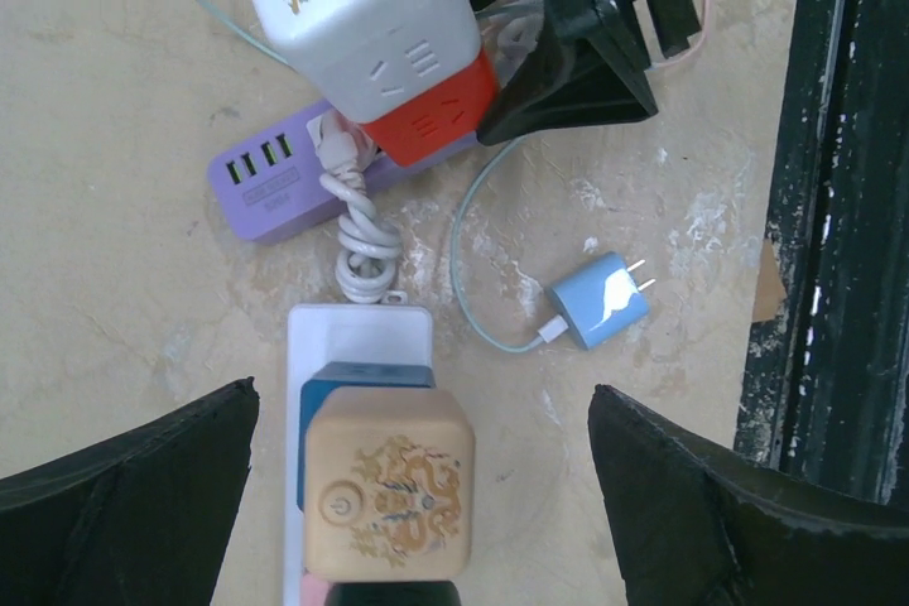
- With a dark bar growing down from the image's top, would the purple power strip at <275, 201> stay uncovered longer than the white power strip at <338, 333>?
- No.
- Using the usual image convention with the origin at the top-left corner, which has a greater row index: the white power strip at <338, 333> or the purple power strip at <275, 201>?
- The white power strip.
